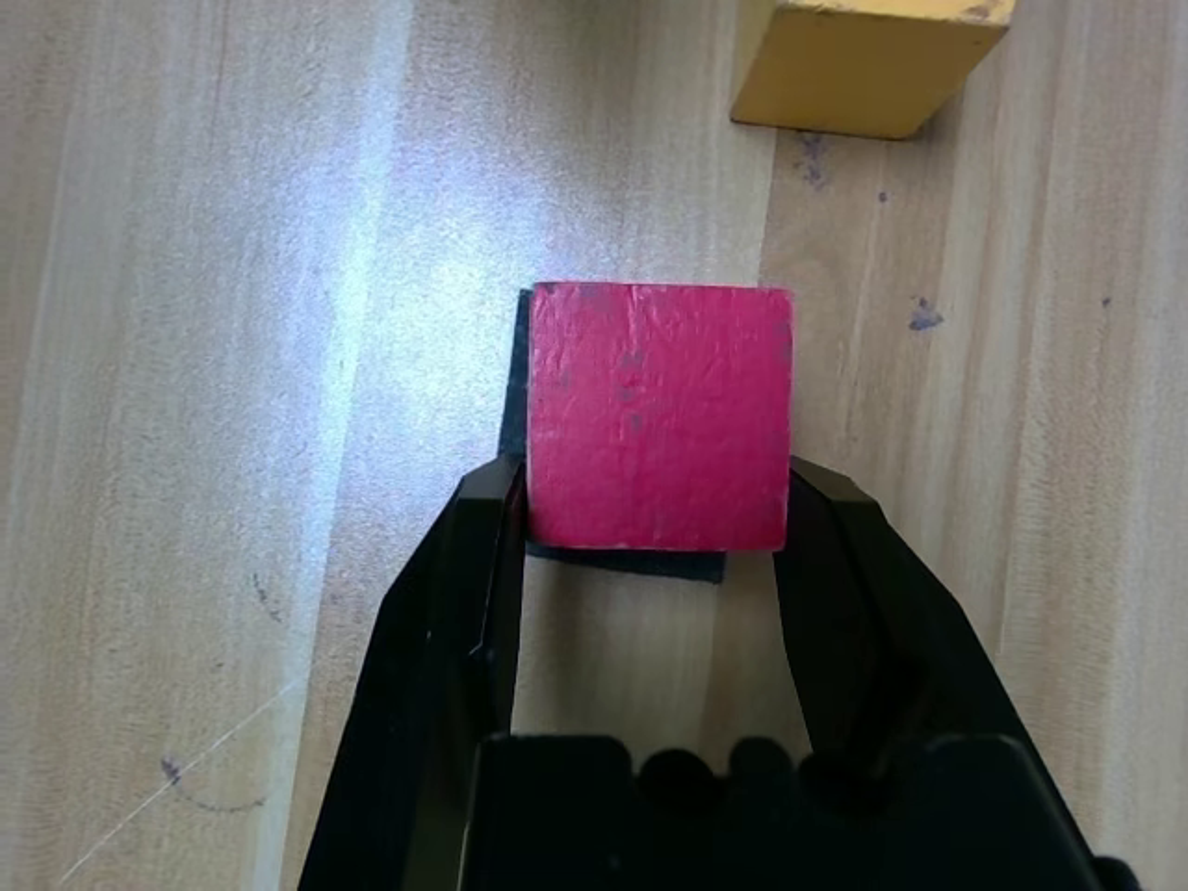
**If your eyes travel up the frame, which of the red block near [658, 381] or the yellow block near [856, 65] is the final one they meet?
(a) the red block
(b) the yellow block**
(b) the yellow block

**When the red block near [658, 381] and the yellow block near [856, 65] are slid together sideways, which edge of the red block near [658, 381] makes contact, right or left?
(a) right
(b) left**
(a) right

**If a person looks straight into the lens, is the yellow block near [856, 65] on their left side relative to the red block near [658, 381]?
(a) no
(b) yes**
(b) yes

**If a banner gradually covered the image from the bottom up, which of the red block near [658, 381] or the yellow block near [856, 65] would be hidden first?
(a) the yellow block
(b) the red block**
(b) the red block

